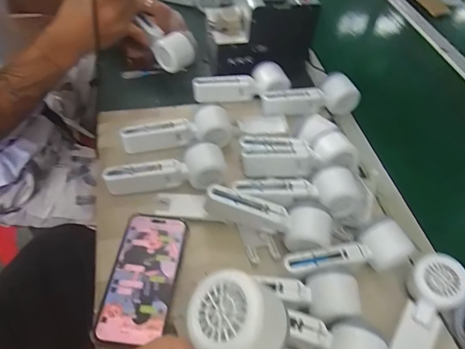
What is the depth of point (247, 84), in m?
0.62
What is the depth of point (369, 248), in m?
0.42
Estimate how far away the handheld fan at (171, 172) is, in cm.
49.9
